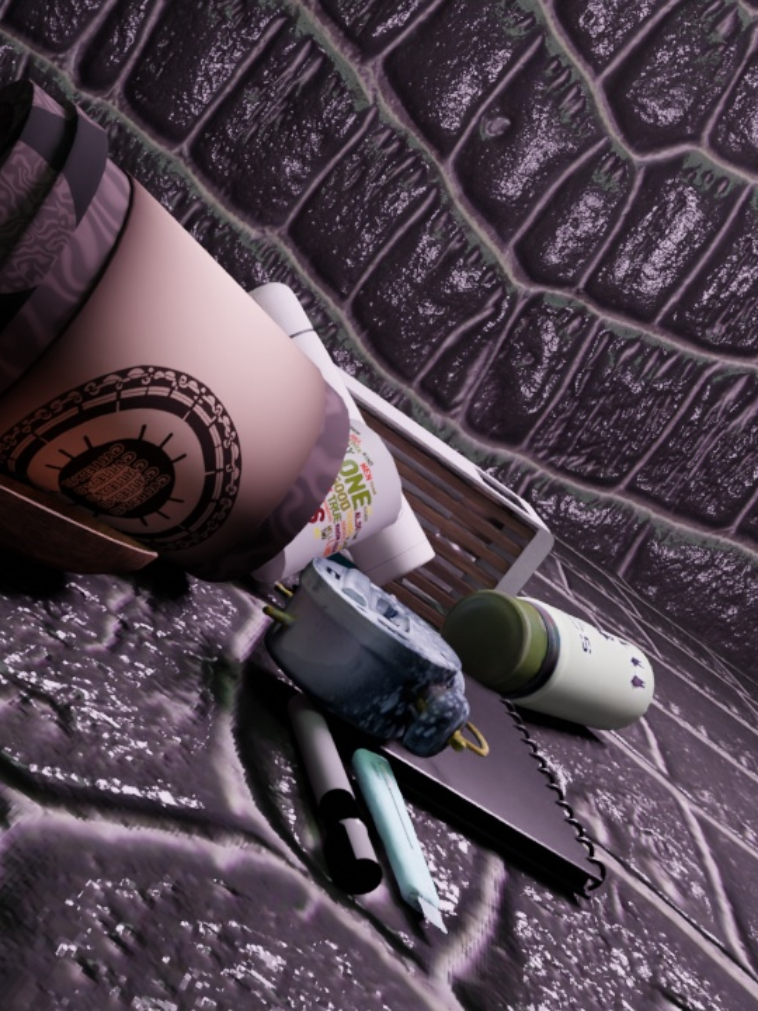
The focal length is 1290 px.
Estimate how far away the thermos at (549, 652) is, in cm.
95.1
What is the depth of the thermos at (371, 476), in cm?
90.6
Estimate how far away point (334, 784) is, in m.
0.532
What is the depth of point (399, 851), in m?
0.531
